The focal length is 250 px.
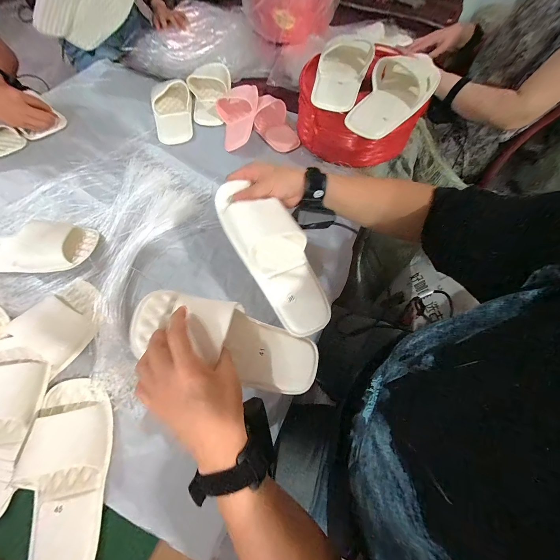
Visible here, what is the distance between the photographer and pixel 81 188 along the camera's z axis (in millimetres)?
561

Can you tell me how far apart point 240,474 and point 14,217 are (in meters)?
0.684

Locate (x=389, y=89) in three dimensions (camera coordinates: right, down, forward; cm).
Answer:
(22.8, -39.8, 51.3)

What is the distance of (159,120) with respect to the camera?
0.665 m

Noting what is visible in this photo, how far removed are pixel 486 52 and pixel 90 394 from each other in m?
1.227

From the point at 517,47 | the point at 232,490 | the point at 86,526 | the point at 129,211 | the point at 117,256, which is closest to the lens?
the point at 232,490

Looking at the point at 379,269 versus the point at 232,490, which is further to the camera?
the point at 379,269

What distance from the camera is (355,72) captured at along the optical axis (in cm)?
55.6

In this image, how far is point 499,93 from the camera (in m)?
0.669

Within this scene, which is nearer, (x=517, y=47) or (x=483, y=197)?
(x=483, y=197)

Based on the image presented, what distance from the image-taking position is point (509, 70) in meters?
0.639

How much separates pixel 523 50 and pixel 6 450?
130.0cm

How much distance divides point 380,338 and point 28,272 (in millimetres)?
697

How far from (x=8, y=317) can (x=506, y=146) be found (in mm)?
1269

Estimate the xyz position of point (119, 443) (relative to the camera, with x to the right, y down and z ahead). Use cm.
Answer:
(-22.7, 23.1, 34.7)

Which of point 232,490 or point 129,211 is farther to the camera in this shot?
point 129,211

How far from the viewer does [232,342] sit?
330 mm

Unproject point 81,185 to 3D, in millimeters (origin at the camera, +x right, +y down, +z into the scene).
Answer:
(-457, -217, 566)

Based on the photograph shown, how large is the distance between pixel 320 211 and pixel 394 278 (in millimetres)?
424

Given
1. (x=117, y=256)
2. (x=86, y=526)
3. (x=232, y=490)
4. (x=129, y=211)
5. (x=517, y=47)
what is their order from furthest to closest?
(x=517, y=47), (x=129, y=211), (x=117, y=256), (x=86, y=526), (x=232, y=490)

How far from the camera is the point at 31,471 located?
29.5cm

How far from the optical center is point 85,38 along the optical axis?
74.3cm

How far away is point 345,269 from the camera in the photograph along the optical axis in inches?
19.40
